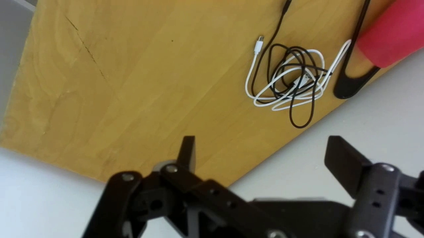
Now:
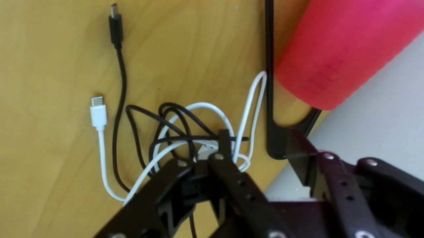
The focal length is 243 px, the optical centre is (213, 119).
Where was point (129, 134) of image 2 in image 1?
[266, 60]
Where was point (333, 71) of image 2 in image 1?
[391, 46]
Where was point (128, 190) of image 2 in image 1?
[253, 94]
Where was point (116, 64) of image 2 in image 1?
[276, 21]
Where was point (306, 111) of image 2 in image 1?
[366, 71]
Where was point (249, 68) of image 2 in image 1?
[342, 36]
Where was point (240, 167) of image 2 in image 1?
[315, 95]
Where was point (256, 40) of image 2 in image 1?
[352, 20]
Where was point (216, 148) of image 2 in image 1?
[308, 78]
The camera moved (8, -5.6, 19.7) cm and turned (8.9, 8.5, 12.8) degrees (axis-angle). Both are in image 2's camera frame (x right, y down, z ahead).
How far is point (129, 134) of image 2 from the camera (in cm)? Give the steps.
Match in image 1: (266, 60)
Lens distortion: small
Corrected for the turn = (266, 60) rotated by (-8.9, -8.5, -12.8) degrees = (219, 93)
Parallax in x = 219 - 129 = 90 px
Pixels from centre = 219 - 213 = 6 px
Depth = (focal length × move right - pixels from centre × move ahead) / parallax = (243 × 8 - 6 × 19.7) / 90 = (1944 - 118.2) / 90 = 1825.8 / 90 = 20.3 cm
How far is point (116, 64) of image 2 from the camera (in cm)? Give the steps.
Match in image 1: (276, 21)
Lens distortion: small
Corrected for the turn = (276, 21) rotated by (-8.9, -8.5, -12.8) degrees = (219, 57)
Parallax in x = 219 - 116 = 103 px
Pixels from centre = 219 - 213 = 6 px
Depth = (focal length × move right - pixels from centre × move ahead) / parallax = (243 × 8 - 6 × 19.7) / 103 = (1944 - 118.2) / 103 = 1825.8 / 103 = 17.7 cm
